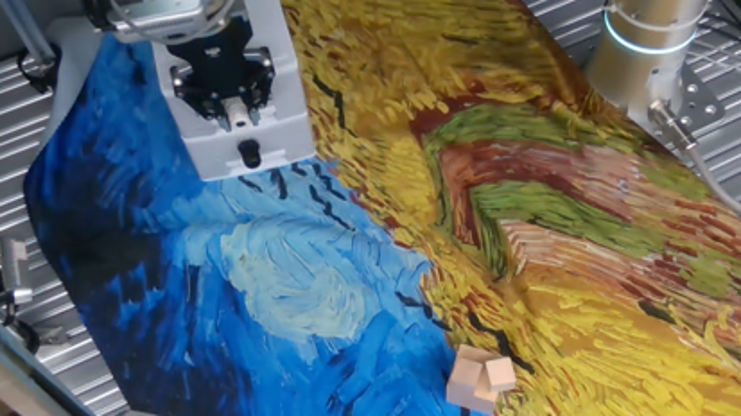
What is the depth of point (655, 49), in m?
1.088
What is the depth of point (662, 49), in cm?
108.8
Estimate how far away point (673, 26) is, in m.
1.052
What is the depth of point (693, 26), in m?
1.072
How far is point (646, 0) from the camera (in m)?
1.025
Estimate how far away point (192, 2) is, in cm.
80.5
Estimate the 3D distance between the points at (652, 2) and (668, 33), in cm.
5.7
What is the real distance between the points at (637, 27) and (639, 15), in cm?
2.1
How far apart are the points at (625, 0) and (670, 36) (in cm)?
7.6
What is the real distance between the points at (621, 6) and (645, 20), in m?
0.037
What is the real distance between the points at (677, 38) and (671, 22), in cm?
3.7
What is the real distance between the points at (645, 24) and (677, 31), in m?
0.044
